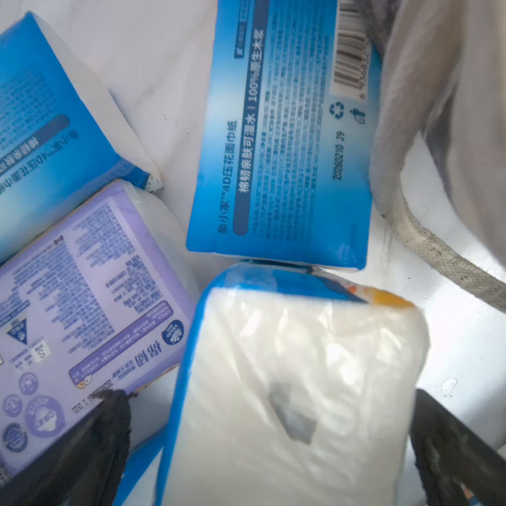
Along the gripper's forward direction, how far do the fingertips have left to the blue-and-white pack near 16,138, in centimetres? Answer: 9.0 cm
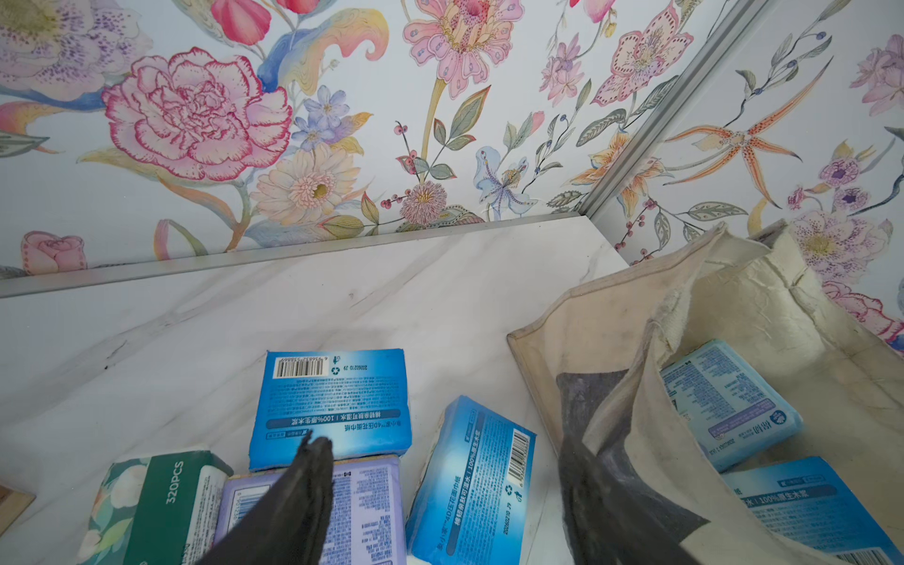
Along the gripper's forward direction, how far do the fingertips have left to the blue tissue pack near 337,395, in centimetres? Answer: 15.0 cm
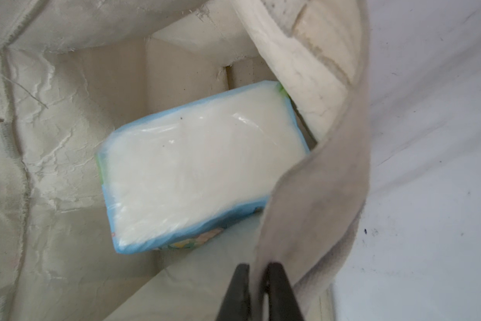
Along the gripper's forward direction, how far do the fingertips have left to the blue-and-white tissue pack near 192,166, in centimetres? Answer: 5.6 cm
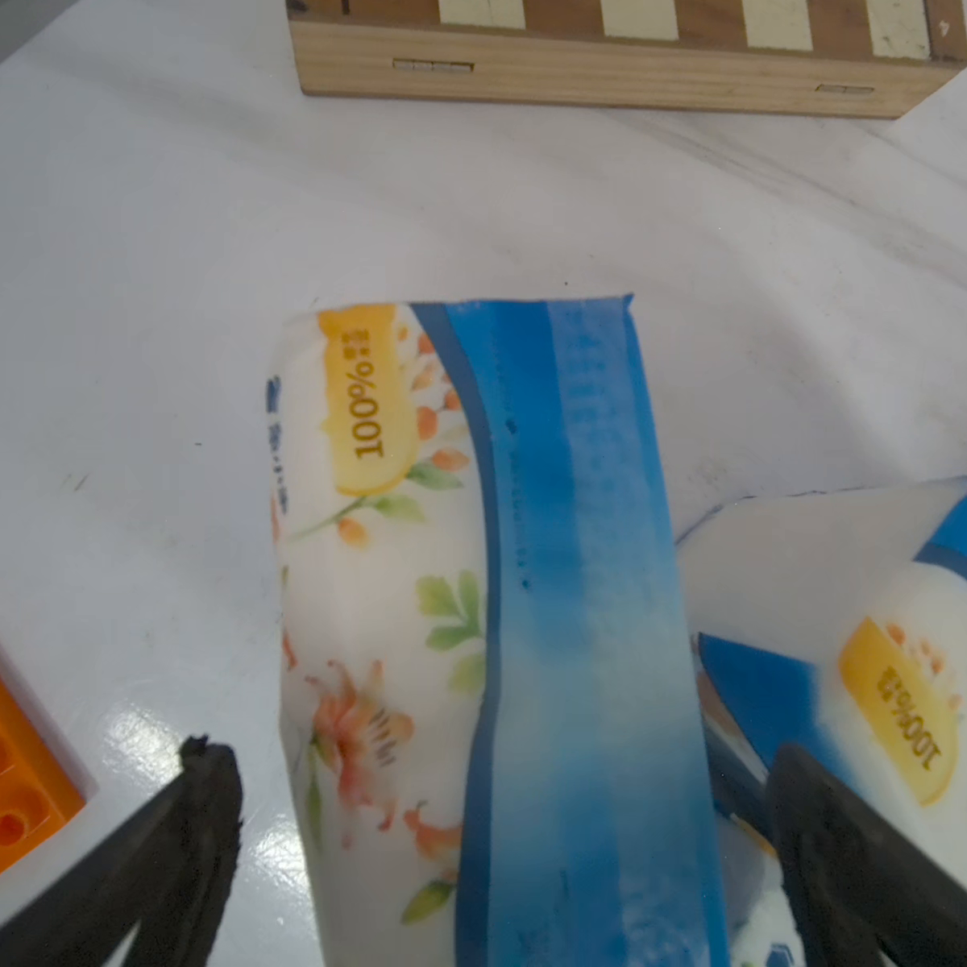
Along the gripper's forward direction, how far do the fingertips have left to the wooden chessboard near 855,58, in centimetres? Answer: 16.7 cm
